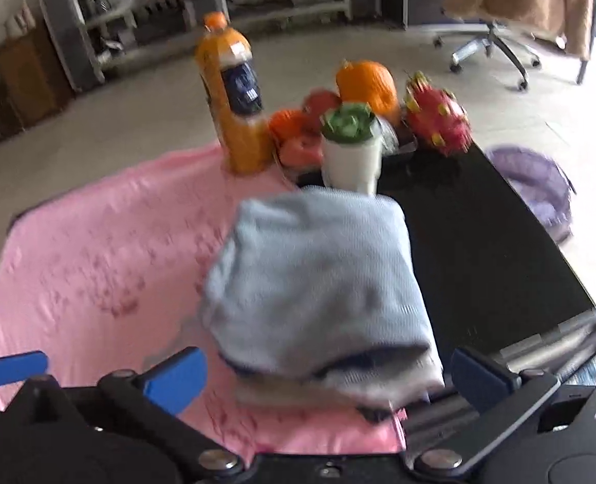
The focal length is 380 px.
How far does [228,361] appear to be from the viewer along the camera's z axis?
38.8 cm

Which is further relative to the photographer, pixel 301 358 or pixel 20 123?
pixel 20 123

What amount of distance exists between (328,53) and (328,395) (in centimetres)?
197.5

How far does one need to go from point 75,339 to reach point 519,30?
1.762m

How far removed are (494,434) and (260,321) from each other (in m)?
0.344

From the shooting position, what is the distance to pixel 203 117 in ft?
5.354

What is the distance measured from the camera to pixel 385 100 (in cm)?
56.2

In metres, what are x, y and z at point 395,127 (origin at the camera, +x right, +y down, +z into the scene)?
(0.169, -0.205, 0.639)

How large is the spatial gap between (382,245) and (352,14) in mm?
2297

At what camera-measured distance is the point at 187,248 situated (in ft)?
1.907

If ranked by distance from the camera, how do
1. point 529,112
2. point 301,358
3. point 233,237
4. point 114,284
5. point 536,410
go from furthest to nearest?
point 529,112 → point 114,284 → point 233,237 → point 301,358 → point 536,410

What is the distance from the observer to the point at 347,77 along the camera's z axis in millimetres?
566

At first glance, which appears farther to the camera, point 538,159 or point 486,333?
point 538,159

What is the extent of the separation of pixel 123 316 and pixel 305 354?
0.302 m

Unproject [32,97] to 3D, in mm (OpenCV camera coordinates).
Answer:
(-1719, -938, 1886)

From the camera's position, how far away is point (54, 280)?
1.911ft

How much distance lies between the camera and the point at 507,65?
5.426 feet

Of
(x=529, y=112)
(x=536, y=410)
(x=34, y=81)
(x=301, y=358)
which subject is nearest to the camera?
(x=536, y=410)

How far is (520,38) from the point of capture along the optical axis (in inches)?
74.09

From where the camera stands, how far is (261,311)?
39.5 centimetres

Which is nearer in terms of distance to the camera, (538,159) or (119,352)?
(119,352)

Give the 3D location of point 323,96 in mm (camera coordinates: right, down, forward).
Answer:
(39, -240, 596)

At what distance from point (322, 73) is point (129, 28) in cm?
133.5
